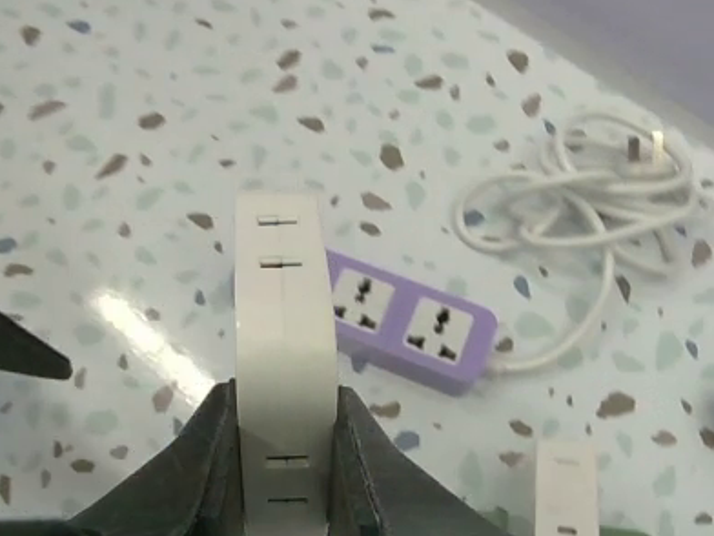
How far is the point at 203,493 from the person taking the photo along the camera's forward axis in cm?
8.7

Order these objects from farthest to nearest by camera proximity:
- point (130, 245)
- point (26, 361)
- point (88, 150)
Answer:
point (88, 150), point (130, 245), point (26, 361)

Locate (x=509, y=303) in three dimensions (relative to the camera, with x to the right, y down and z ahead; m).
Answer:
(0.095, 0.023, 0.465)

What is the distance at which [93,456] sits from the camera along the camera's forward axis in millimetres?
408

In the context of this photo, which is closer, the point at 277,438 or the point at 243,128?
the point at 277,438

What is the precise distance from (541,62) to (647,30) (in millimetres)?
72

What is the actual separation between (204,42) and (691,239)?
1.216ft

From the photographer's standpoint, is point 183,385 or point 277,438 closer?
point 277,438

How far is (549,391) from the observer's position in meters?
0.441

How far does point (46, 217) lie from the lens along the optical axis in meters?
0.475

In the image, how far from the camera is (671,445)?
431 mm

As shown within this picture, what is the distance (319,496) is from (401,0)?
50.6 centimetres

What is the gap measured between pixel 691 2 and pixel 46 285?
1.496ft

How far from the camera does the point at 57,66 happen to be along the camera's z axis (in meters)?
0.530

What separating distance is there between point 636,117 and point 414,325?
0.241m

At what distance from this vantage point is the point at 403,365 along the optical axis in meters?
0.423

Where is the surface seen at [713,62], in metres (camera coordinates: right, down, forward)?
(0.238, -0.136, 0.510)

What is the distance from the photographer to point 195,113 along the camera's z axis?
0.517m

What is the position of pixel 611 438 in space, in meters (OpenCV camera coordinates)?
(0.149, 0.101, 0.430)

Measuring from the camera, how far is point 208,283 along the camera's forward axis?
46.0 cm

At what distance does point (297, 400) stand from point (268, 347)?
0.41 inches

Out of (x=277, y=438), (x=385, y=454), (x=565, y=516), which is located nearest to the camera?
(x=385, y=454)

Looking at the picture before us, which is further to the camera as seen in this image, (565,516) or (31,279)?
(31,279)
